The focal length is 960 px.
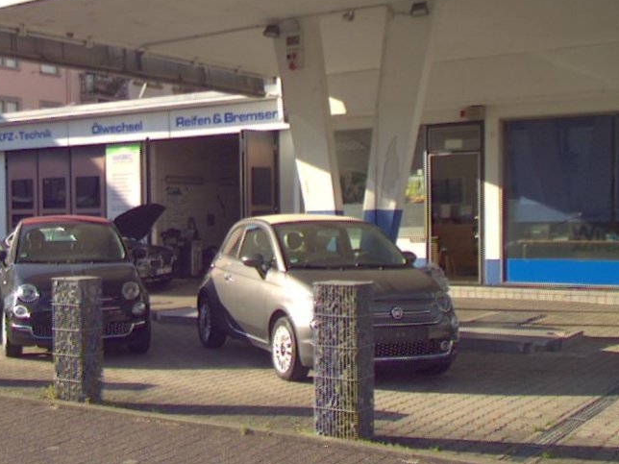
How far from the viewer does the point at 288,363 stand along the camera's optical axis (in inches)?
350

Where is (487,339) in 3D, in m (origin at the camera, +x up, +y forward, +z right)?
(-1.14, 11.17, 1.86)

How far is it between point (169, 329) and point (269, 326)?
348 cm

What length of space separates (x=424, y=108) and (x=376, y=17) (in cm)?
157

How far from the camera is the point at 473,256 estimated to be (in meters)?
21.2

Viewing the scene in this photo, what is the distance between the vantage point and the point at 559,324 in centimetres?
1376

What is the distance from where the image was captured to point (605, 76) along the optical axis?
16197mm

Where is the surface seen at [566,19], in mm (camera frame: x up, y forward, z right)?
(2751, 13886, 3300)

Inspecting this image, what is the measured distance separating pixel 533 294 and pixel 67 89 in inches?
1288

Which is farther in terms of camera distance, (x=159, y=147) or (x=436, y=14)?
(x=159, y=147)

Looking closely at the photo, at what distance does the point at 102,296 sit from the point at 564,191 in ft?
37.0

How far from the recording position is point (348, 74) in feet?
59.1

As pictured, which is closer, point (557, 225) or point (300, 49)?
point (300, 49)

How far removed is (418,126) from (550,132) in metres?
5.72

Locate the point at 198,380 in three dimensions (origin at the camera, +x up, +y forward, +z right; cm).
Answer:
(-132, 872, -101)

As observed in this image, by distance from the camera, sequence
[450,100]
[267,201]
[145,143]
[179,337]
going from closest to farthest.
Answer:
[179,337]
[450,100]
[267,201]
[145,143]

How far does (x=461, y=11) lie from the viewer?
42.3 ft

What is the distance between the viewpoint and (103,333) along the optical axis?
764cm

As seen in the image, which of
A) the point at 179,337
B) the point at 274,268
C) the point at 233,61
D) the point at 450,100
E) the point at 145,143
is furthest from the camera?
the point at 145,143

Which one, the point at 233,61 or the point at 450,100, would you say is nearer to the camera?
the point at 233,61

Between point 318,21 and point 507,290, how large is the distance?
6300mm

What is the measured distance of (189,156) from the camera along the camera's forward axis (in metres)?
24.1

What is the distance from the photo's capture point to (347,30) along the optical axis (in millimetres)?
13773
